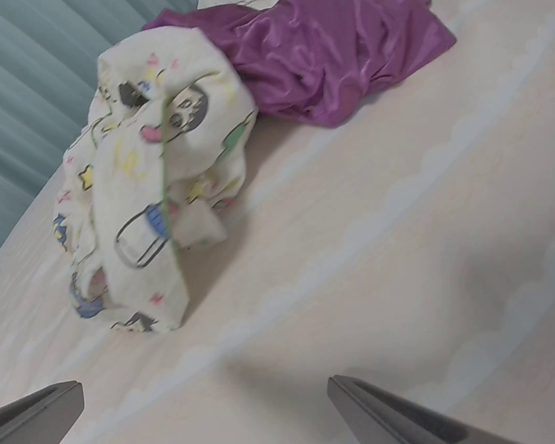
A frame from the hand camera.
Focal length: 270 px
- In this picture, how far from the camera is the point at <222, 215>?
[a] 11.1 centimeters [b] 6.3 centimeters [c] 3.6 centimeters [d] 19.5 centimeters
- d
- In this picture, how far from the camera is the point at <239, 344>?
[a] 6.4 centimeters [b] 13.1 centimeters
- b
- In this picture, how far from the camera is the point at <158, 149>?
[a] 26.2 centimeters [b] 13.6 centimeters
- b
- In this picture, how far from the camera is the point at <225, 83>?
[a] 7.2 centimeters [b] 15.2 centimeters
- b
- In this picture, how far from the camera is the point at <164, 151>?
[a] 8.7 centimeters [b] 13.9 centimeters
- b
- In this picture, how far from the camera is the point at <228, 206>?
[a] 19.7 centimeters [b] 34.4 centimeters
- a
